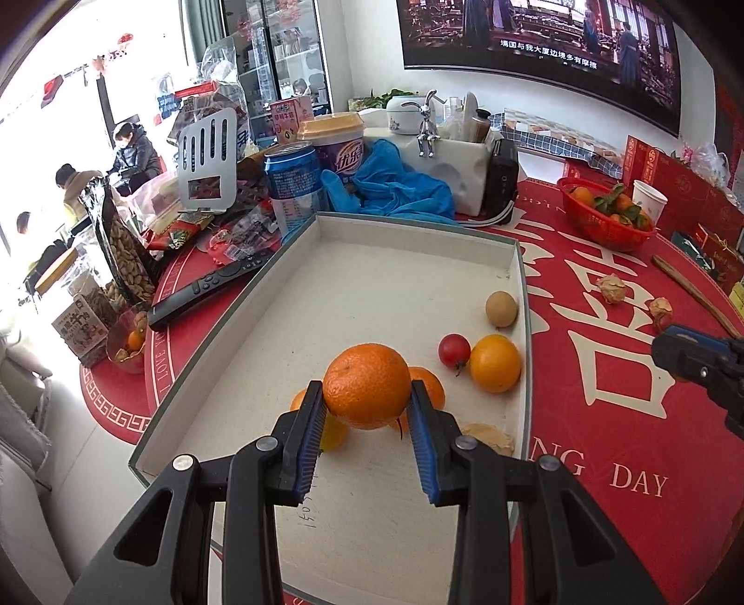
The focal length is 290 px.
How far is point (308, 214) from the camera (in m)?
0.290
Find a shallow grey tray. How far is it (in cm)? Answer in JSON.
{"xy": [418, 227], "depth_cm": 26.2}
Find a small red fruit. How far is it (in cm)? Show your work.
Pixel: (453, 350)
Endpoints: (445, 366), (463, 336)
Span in pixels = sqrt((463 - 445)**2 + (366 - 336)**2) = 35 px
Physical span ~ 2.3 cm
Distance = focal length * physical span / span in pixels = 290 * 2.3 / 35 = 19.1 cm
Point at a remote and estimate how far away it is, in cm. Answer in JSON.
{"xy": [209, 288], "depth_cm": 25.8}
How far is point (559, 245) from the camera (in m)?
0.282
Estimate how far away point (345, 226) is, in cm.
28.7
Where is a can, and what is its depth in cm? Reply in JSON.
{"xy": [293, 185], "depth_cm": 26.4}
